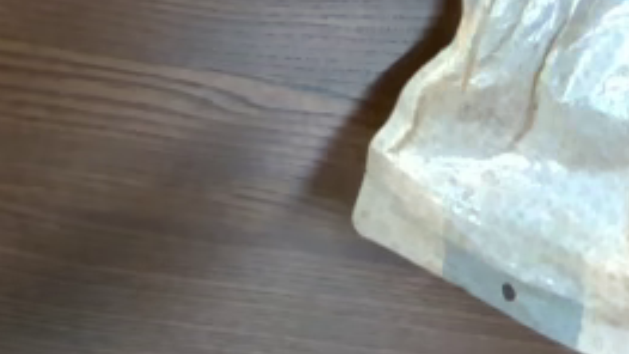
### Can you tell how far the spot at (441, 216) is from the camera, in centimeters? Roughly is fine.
33 cm, roughly.

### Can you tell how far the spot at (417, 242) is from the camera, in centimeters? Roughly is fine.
32 cm, roughly.

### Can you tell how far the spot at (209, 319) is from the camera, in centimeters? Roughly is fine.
38 cm, roughly.

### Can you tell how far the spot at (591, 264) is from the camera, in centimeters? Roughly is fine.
35 cm, roughly.

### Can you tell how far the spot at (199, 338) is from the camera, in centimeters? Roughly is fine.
38 cm, roughly.

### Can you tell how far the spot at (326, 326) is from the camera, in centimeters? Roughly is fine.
39 cm, roughly.

